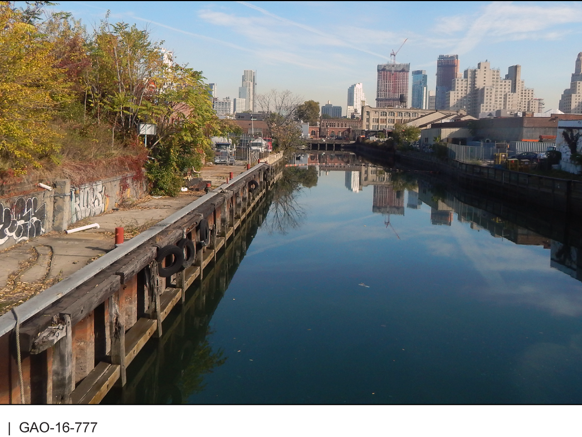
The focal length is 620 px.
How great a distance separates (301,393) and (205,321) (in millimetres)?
5648

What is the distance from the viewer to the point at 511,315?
1636cm

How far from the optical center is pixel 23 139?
48.3 ft

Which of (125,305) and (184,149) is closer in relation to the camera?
(125,305)

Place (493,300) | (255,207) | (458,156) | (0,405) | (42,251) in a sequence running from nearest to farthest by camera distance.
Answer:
(0,405), (42,251), (493,300), (255,207), (458,156)

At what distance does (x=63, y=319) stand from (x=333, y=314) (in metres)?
8.53

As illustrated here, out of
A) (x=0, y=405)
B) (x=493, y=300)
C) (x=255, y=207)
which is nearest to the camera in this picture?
(x=0, y=405)

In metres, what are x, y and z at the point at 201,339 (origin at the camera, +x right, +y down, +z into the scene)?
(-2.18, 2.97, 15.39)

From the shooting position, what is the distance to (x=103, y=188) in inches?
804

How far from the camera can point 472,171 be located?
181 ft

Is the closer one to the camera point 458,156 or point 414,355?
point 414,355

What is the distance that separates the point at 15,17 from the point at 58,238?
562 cm

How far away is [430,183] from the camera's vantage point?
6155 centimetres

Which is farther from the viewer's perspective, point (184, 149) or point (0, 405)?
point (184, 149)

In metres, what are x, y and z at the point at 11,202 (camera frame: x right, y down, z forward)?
(-6.24, -0.37, 14.27)

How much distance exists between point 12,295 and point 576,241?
26599 mm

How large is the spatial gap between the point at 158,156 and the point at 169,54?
5180mm

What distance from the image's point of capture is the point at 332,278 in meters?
20.3

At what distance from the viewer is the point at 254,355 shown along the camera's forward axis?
13.7 m

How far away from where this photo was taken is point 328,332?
15.0m

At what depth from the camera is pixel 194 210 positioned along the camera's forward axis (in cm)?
2103

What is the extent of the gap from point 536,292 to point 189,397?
38.9 feet

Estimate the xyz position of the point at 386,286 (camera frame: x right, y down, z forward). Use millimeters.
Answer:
(2998, 2128, 19266)
